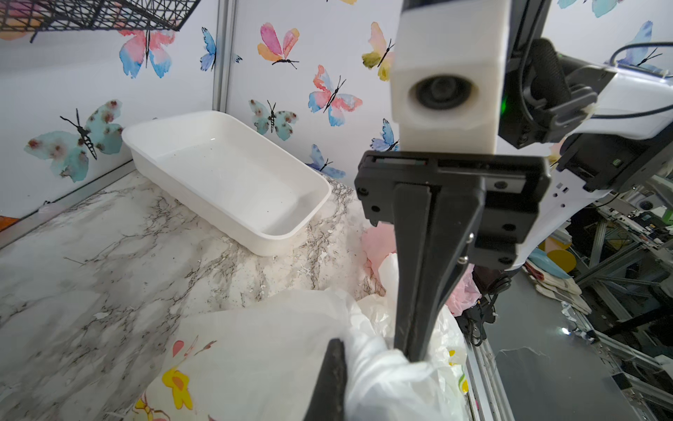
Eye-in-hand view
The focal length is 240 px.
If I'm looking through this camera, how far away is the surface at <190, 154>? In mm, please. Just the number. 524
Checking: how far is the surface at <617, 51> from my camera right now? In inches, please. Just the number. 20.2
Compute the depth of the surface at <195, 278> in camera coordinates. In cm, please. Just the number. 36.1
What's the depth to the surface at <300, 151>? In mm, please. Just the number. 782
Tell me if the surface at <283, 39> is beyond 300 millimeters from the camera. Yes
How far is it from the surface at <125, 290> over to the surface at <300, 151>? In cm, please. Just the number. 57.1
